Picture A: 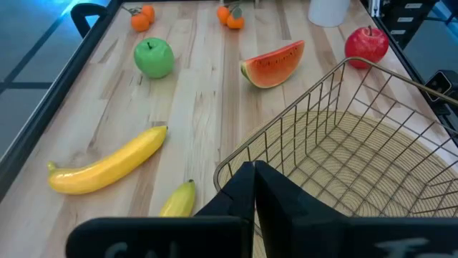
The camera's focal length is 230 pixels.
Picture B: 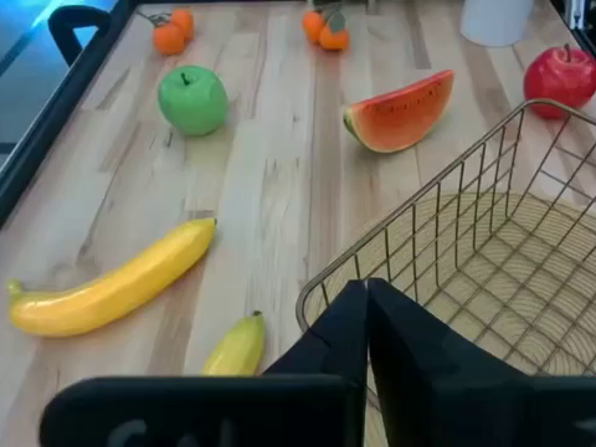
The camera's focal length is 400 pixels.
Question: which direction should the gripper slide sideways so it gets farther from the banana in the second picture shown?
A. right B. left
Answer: A

